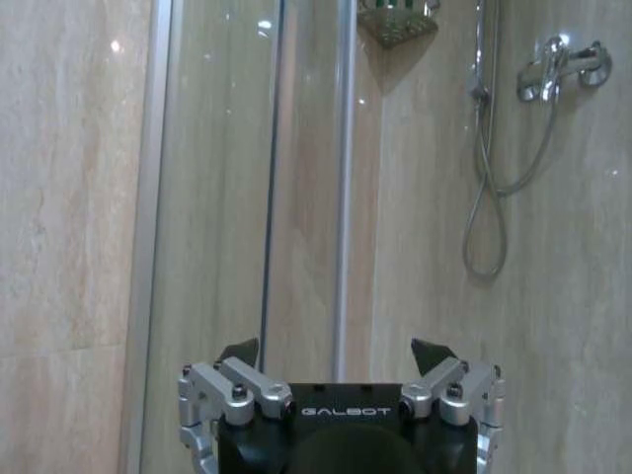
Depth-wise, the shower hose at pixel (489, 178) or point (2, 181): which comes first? Measured from the camera, the closer of the shower hose at pixel (489, 178) and point (2, 181) is point (2, 181).
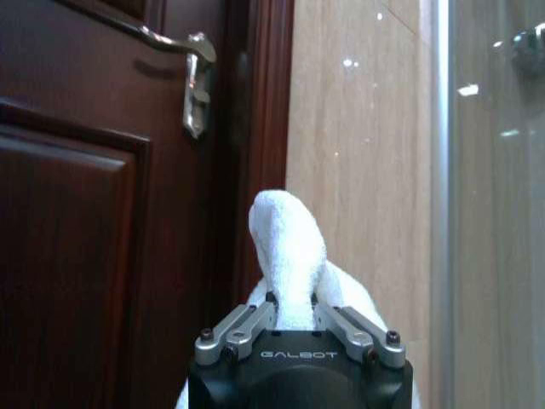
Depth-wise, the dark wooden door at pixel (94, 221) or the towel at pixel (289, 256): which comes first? Measured from the camera, the closer of the dark wooden door at pixel (94, 221) and the towel at pixel (289, 256) is the towel.
